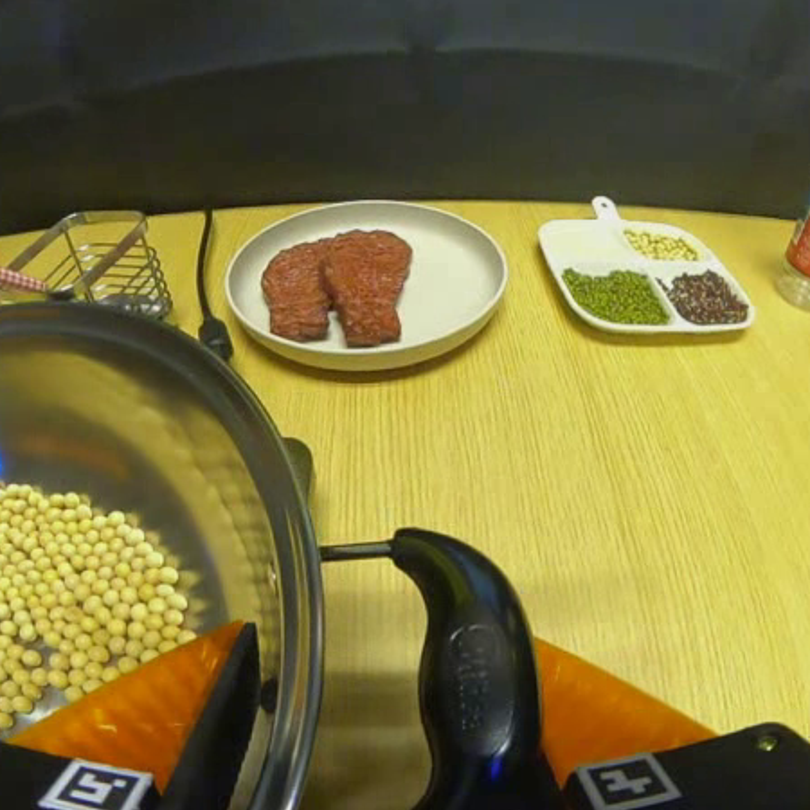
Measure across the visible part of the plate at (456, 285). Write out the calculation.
Actual size ≈ 19.7 cm
Opposite edges: (225, 285), (504, 285)
Size in pixels = 504 - 225 = 279 px
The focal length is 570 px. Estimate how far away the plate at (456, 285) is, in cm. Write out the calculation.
Depth = focal length × actual size / size in pixels = 570 × 19.7 / 279 = 40.2 cm
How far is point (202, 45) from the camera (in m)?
0.398
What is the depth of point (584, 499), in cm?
27.3
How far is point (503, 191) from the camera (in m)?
0.498
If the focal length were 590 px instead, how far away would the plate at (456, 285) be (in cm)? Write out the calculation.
Depth = focal length × actual size / size in pixels = 590 × 19.7 / 279 = 41.7 cm
